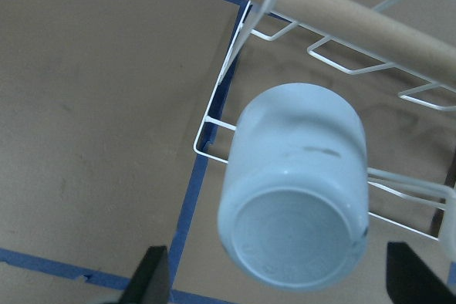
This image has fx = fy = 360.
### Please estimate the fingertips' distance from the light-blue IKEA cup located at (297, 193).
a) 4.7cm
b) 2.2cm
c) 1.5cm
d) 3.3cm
a)

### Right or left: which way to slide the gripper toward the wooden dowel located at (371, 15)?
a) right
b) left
a)

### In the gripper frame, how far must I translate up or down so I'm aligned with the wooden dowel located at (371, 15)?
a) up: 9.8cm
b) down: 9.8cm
a)

